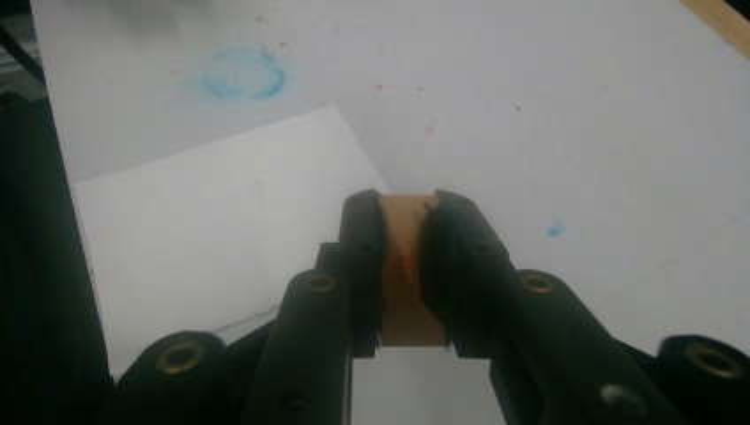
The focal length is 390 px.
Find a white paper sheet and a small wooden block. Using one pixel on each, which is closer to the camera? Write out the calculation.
White paper sheet: at (204, 220), depth ≈ 19.2 cm
Small wooden block: at (409, 324), depth ≈ 9.3 cm
Comparison: 9.3 < 19.2
Closer: small wooden block
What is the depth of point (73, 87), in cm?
22.0
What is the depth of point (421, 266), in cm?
9.6
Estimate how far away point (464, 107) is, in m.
0.25
